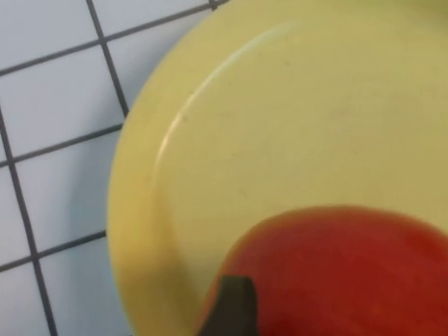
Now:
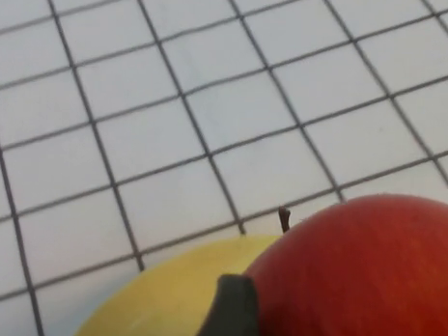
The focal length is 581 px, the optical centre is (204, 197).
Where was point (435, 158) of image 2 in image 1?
out of view
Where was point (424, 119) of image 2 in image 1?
out of view
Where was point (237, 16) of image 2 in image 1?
out of view
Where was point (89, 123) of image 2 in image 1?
out of view
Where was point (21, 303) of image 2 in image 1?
[93, 55]
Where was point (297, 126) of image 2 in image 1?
out of view
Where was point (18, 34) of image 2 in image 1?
out of view
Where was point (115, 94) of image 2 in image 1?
out of view
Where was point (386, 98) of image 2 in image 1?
out of view
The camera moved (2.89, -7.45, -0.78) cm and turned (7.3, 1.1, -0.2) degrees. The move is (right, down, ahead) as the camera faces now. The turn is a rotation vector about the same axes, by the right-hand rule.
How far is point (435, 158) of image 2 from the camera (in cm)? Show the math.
Same point in image 1: out of view, so can't triangulate
Estimated depth ≈ 26.9 cm
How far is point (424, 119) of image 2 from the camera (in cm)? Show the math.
Same point in image 1: out of view, so can't triangulate
Estimated depth ≈ 27.9 cm
